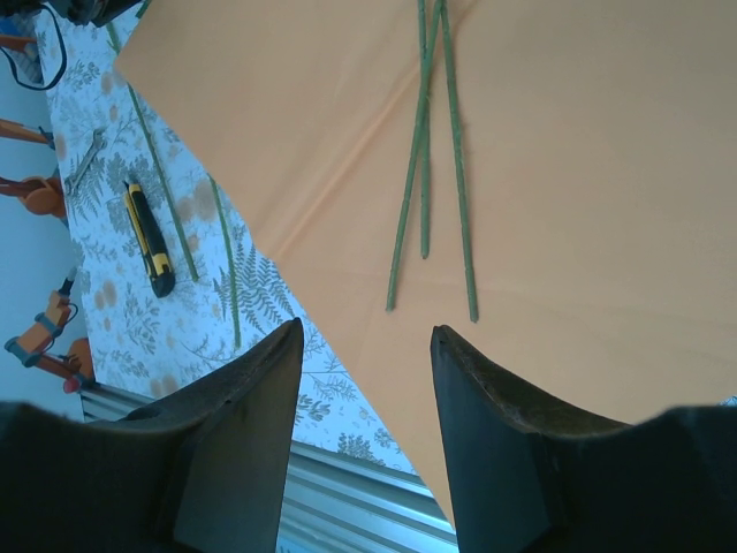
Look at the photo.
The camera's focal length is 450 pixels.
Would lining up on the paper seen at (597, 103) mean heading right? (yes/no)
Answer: yes
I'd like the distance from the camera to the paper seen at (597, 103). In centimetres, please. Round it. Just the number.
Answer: 26
